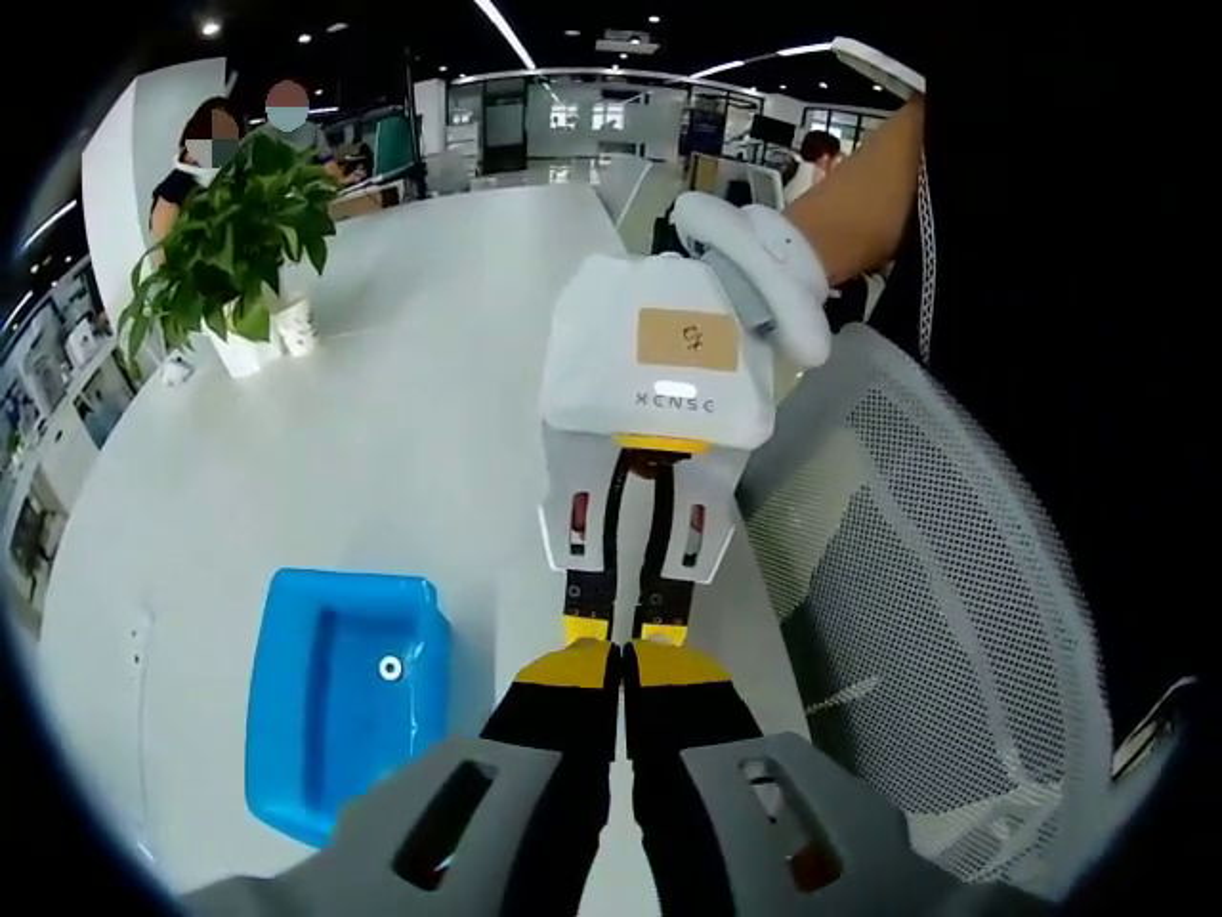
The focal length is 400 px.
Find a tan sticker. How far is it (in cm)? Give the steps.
Position in the image: (673, 339)
Endpoints: (638, 335), (737, 343)
Size in pixels = sqrt((737 - 638)^2 + (343 - 335)^2) = 99 px
True size: about 2.5 cm
Distance from the camera = focal length * true size / size in pixels = 400 * 2.5 / 99 = 10.1 cm
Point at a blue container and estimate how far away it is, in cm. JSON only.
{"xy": [350, 679], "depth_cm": 18.7}
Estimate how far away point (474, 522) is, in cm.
28.2
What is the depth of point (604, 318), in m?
0.10
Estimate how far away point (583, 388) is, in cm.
10.1
